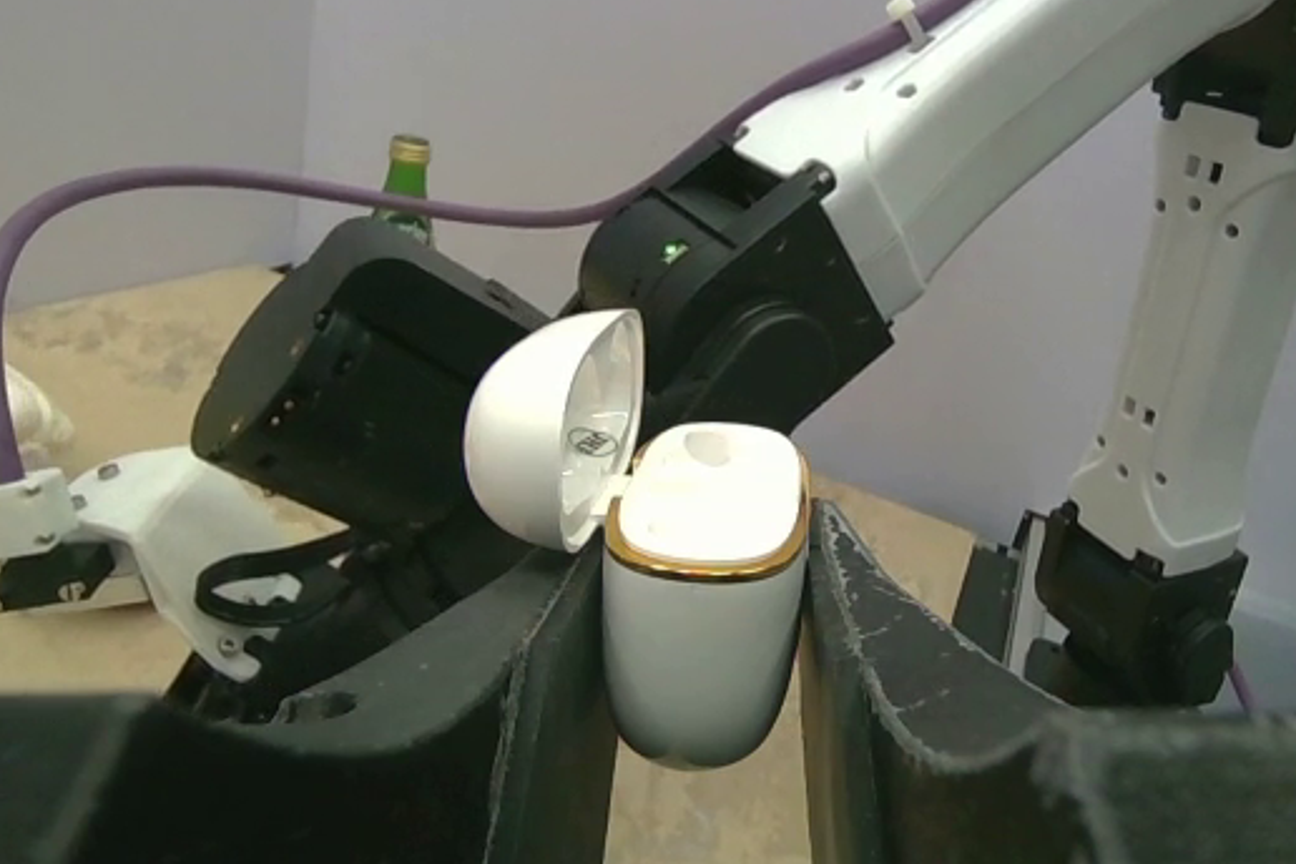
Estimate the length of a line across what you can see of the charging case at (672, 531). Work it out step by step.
True size ≈ 5.5 cm
Opposite edges: (546, 328), (780, 706)
Apparent size = √((780 - 546)² + (706 - 328)²) = 445 px
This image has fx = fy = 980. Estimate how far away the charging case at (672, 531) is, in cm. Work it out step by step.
Depth = focal length · true size / apparent size = 980 · 5.5 / 445 = 12.1 cm
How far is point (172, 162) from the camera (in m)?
0.788
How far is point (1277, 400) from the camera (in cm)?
69.7
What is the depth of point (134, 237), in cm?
78.0
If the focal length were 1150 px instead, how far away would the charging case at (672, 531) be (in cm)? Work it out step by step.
Depth = focal length · true size / apparent size = 1150 · 5.5 / 445 = 14.2 cm
